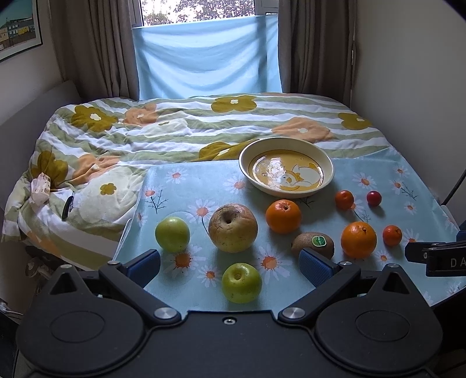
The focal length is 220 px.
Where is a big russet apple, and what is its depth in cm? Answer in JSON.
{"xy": [233, 228], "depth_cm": 29.1}
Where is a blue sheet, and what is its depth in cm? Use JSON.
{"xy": [206, 58], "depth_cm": 137.7}
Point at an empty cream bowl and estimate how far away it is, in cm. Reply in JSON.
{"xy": [329, 162], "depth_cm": 42.5}
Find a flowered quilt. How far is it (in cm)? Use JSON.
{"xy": [163, 128], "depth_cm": 105.1}
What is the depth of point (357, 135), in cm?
88.1
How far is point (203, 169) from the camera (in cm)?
48.4
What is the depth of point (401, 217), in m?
0.341
